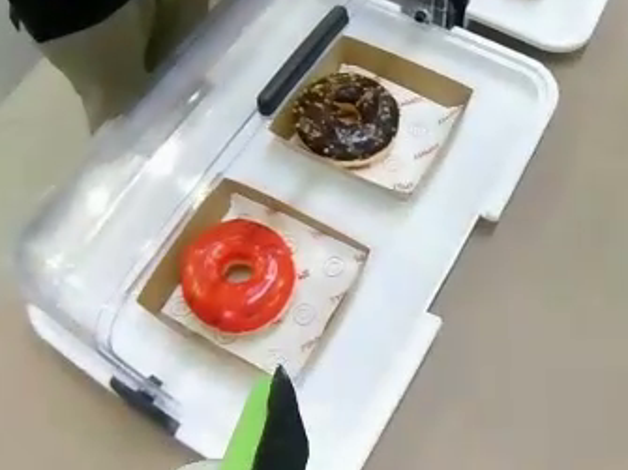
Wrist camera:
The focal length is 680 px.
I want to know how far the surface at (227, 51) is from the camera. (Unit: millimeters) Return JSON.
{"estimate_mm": 445}
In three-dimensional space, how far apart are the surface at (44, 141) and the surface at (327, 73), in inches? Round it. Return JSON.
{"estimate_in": 51}
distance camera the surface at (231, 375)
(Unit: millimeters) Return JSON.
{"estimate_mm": 502}
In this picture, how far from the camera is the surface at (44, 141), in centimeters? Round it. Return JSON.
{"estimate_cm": 169}
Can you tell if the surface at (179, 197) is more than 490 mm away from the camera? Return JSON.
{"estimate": false}
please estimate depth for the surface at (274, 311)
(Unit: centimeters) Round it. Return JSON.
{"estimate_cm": 52}
